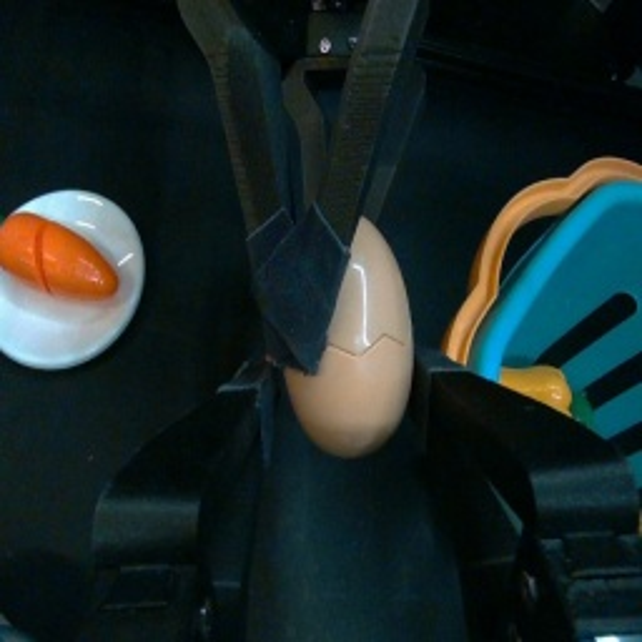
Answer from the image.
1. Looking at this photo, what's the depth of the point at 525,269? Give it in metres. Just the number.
0.201
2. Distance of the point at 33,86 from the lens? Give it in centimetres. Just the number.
33.8
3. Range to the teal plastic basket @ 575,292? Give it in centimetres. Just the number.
26.4
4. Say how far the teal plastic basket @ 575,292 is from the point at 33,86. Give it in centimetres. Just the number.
44.9
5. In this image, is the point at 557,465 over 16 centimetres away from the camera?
no
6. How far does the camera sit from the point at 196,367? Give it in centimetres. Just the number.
27.9
